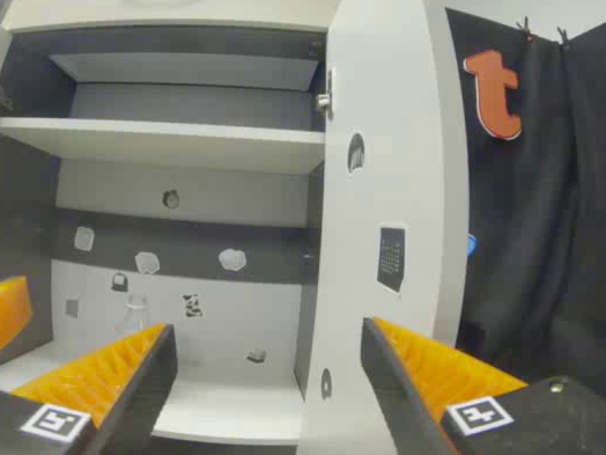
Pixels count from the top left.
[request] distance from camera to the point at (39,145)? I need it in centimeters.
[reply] About 48.9 cm
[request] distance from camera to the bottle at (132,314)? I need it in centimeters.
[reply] About 65.3 cm
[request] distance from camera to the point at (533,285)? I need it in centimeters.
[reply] About 77.7 cm
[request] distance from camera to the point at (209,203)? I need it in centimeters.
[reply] About 67.2 cm
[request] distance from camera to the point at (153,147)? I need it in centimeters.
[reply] About 49.1 cm
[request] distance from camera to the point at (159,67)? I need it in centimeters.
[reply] About 54.1 cm
